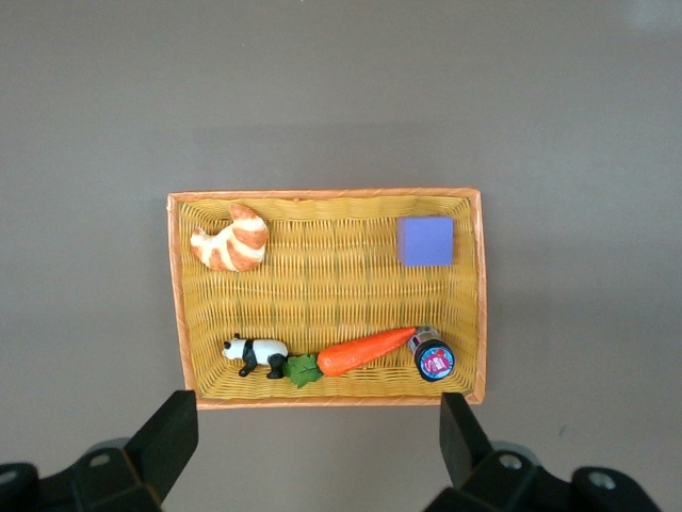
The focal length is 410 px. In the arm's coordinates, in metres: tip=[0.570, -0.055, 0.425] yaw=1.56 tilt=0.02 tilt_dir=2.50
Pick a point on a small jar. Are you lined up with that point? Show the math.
Small jar: at (434, 357)
Spot straight below the gripper: (334, 283)
Offset right in the image ≈ 0.124 m
Offset up in the image ≈ -0.086 m
Image right, in the arm's axes = (cos(yaw), sin(yaw)) = (cos(1.56), sin(1.56)) = (0.011, 1.000)
Image up, in the arm's axes = (-sin(yaw), cos(yaw)) = (-1.000, 0.011)
Move = offset right × image right + offset up × image up = 0.124 × (0.011, 1.000) + (-0.086) × (-1.000, 0.011) = (0.087, 0.123) m
Goal = tip + move = (0.570, -0.055) + (0.087, 0.123) = (0.657, 0.068) m
Length of the move = √(0.087² + 0.123²) = 0.151 m
Lined up (within 0.02 m)? 0.151 ≥ 0.02, so no
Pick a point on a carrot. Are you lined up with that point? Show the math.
Carrot: at (342, 357)
Spot straight below the gripper: (334, 283)
Offset right in the image ≈ 0.010 m
Offset up in the image ≈ -0.099 m
Image right, in the arm's axes = (cos(yaw), sin(yaw)) = (cos(1.56), sin(1.56)) = (0.011, 1.000)
Image up, in the arm's axes = (-sin(yaw), cos(yaw)) = (-1.000, 0.011)
Move = offset right × image right + offset up × image up = 0.010 × (0.011, 1.000) + (-0.099) × (-1.000, 0.011) = (0.099, 0.009) m
Goal = tip + move = (0.570, -0.055) + (0.099, 0.009) = (0.669, -0.046) m
Length of the move = √(0.099² + 0.009²) = 0.099 m
Lined up (within 0.02 m)? 0.099 ≥ 0.02, so no
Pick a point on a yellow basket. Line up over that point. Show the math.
Yellow basket: at (330, 285)
Spot straight below the gripper: (334, 283)
Offset right in the image ≈ -0.004 m
Offset up in the image ≈ -0.003 m
Image right, in the arm's axes = (cos(yaw), sin(yaw)) = (cos(1.56), sin(1.56)) = (0.011, 1.000)
Image up, in the arm's axes = (-sin(yaw), cos(yaw)) = (-1.000, 0.011)
Move = offset right × image right + offset up × image up = -0.004 × (0.011, 1.000) + (-0.003) × (-1.000, 0.011) = (0.003, -0.004) m
Goal = tip + move = (0.570, -0.055) + (0.003, -0.004) = (0.573, -0.059) m
Length of the move = √(0.003² + (-0.004)²) = 0.005 m
Lined up before moving (within 0.02 m)? 0.005 < 0.02, so yes
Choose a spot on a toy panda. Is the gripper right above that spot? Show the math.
Toy panda: at (257, 352)
Spot straight below the gripper: (334, 283)
Offset right in the image ≈ -0.106 m
Offset up in the image ≈ -0.090 m
Image right, in the arm's axes = (cos(yaw), sin(yaw)) = (cos(1.56), sin(1.56)) = (0.011, 1.000)
Image up, in the arm's axes = (-sin(yaw), cos(yaw)) = (-1.000, 0.011)
Move = offset right × image right + offset up × image up = -0.106 × (0.011, 1.000) + (-0.090) × (-1.000, 0.011) = (0.089, -0.107) m
Goal = tip + move = (0.570, -0.055) + (0.089, -0.107) = (0.659, -0.162) m
Length of the move = √(0.089² + (-0.107)²) = 0.139 m
Lined up (within 0.02 m)? 0.139 ≥ 0.02, so no
